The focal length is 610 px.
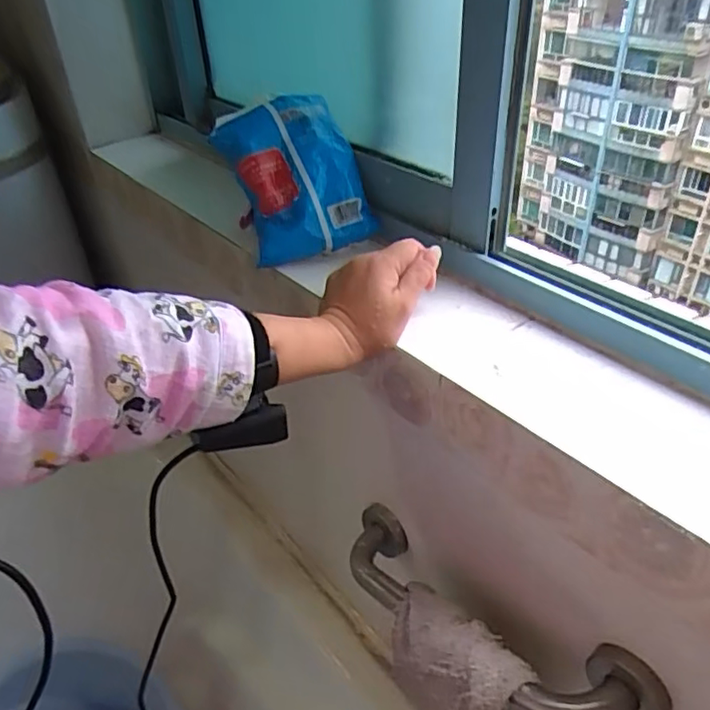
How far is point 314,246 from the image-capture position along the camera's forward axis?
60.8 centimetres

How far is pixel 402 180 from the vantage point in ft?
1.982

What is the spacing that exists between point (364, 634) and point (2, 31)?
44.07 inches

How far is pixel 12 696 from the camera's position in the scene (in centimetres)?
82.5

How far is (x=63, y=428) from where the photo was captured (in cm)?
34.4

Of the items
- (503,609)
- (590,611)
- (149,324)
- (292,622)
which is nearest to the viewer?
(149,324)

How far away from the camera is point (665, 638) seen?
1.317 feet

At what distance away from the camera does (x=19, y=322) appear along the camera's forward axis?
0.318 m

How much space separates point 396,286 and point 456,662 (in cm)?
29.7

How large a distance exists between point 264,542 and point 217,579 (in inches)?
6.34

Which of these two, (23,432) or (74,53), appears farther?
(74,53)

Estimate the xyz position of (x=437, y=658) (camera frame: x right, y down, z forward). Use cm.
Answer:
(6.5, 23.7, 47.4)

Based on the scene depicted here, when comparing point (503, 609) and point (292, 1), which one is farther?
point (292, 1)

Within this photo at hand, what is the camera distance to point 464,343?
0.542 metres

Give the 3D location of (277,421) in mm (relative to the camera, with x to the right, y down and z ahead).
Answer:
(-59, 51, 461)

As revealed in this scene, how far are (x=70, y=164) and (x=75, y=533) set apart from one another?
25.27 inches

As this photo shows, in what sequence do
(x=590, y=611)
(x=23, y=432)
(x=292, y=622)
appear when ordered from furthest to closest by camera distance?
(x=292, y=622)
(x=590, y=611)
(x=23, y=432)

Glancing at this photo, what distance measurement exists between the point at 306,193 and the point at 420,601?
0.401m

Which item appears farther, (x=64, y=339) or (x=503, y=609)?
(x=503, y=609)

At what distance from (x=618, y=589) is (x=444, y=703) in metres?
0.163

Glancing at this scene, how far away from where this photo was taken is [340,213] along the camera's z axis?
61.5 cm

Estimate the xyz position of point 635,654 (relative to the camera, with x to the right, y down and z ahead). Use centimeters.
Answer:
(19.8, 21.2, 42.9)

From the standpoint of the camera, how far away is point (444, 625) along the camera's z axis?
49.4 cm
